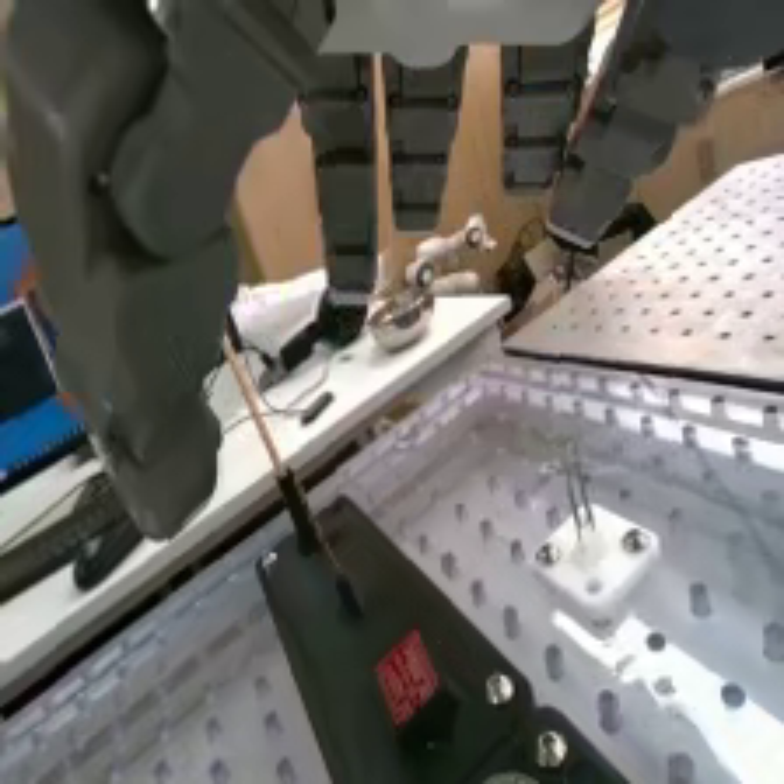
Q: What's the distance from my viewpoint to the metal bowl? No need to be exact.
A: Approximately 80 cm.
Q: The red label width? No need to be exact.
A: Looks like 2 cm.
Q: Please tell me the depth of the red label as seen from the camera. No need to be exact.
A: Looks like 17 cm.
